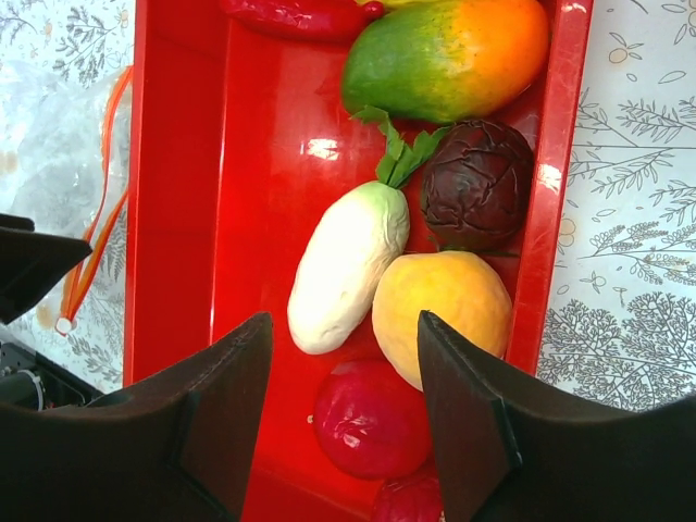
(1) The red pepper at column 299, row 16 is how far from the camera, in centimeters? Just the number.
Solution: 29.3
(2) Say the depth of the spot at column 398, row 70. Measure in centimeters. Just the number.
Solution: 23.0
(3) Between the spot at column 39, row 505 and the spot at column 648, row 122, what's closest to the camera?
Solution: spot at column 39, row 505
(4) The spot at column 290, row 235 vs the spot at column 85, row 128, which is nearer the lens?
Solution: spot at column 290, row 235
